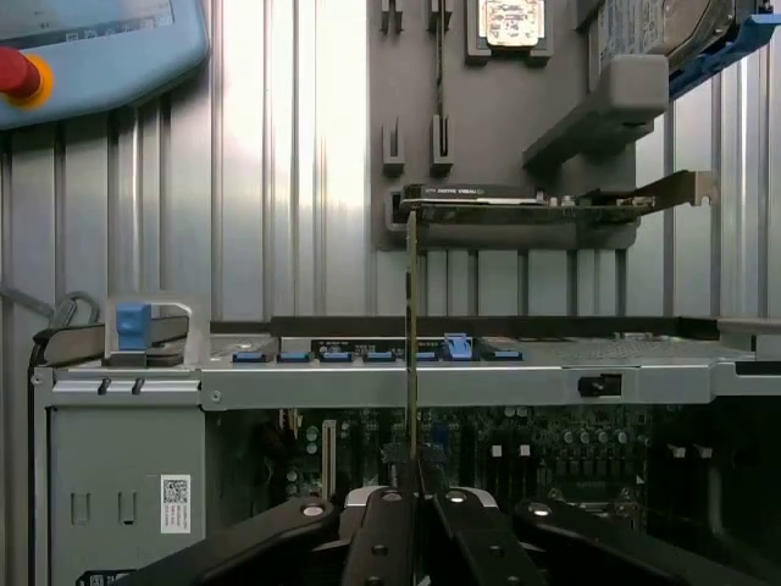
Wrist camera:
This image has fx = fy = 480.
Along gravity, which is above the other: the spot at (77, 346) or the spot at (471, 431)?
It's the spot at (77, 346).

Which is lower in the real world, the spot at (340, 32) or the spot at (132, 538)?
It's the spot at (340, 32).

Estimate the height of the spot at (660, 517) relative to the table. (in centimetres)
Its height is 2.1 cm.

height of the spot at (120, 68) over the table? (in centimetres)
It's 3.6 cm up.

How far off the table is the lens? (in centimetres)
It's 37.3 cm up.

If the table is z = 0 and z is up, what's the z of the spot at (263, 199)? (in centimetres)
It's 0.0 cm up.

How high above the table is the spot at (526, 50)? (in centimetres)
It's 1.7 cm up.

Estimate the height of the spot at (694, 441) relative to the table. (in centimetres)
Its height is 2.2 cm.

